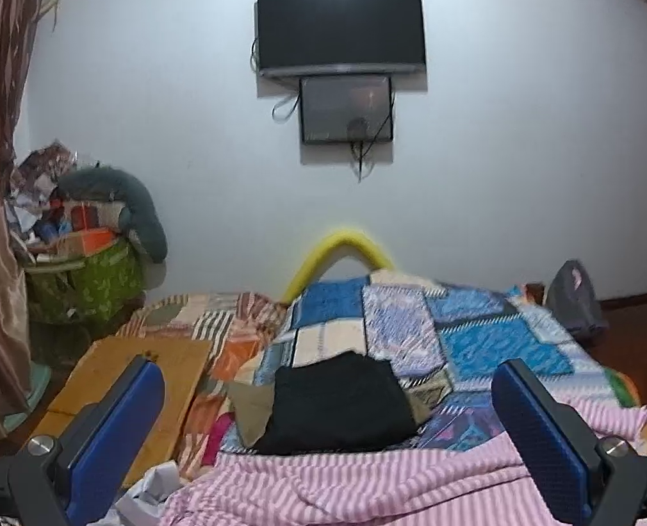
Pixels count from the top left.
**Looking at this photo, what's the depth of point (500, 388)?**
Approx. 0.110 meters

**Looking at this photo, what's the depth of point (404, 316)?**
Approx. 0.945 meters

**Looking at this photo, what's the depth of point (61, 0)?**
Approx. 1.437 meters

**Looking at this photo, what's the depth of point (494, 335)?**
Approx. 0.827 meters

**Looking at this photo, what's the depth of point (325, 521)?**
Approx. 0.388 meters

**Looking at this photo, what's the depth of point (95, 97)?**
Approx. 1.611 meters

